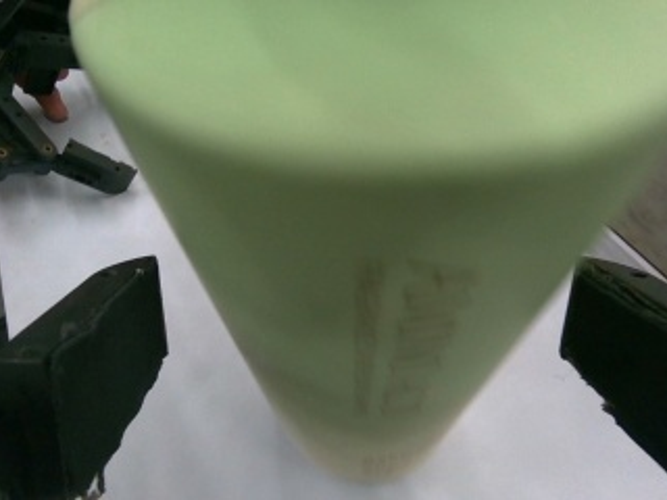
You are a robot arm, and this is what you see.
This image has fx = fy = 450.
At what distance from the camera does the green pump bottle located at <382, 259> appear? I need it in cm. Round it.
Approx. 5 centimetres.
Point <221, 378> or point <67, 28>: which one is farther away from the camera?
Point <67, 28>.
distance camera point <622, 442>
I need it in cm. Round it.
Approx. 19 centimetres.
What's the camera's distance to point <161, 455>? I need it in cm. Round it.
Approx. 19 centimetres.
point <328, 371> further from lens than point <211, 367>
Yes or no?
No.
camera to point <23, 319> distance pls
I need it in cm. Round it.
Approx. 23 centimetres.
Q: distance between point <211, 367> and point <67, 28>? I need it in cm. Round it.
Approx. 23 centimetres.
